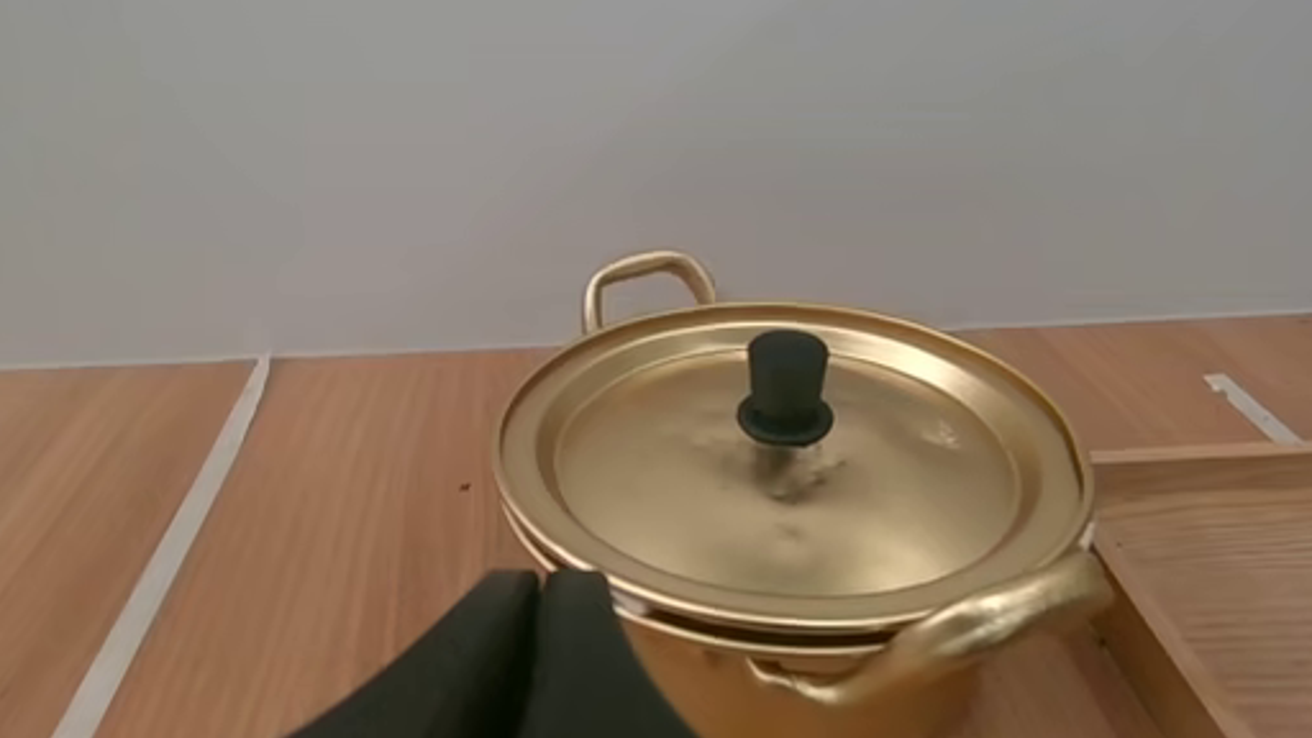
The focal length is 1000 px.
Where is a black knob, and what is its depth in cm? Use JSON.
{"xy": [782, 413], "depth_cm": 28.3}
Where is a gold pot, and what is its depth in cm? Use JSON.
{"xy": [828, 503], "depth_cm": 26.3}
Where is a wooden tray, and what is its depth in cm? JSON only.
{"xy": [1279, 623], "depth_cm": 31.2}
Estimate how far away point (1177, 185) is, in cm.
48.2
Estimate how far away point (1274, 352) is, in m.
0.48
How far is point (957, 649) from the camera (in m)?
0.21
